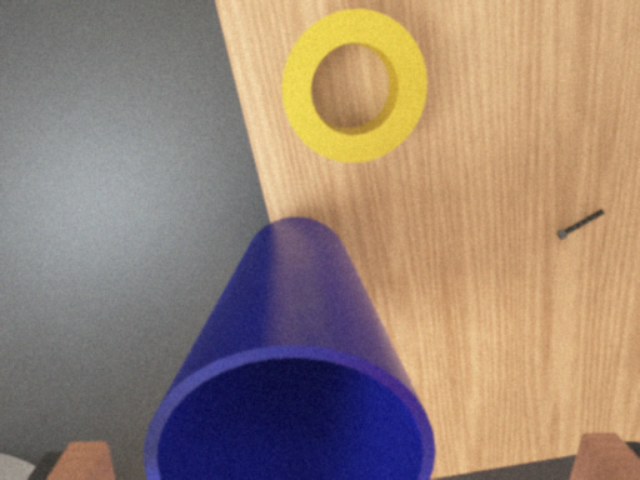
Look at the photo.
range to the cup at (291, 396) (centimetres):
16.2
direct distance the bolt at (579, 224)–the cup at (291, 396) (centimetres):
14.9
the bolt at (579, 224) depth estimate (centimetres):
19.9
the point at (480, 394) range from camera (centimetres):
23.9
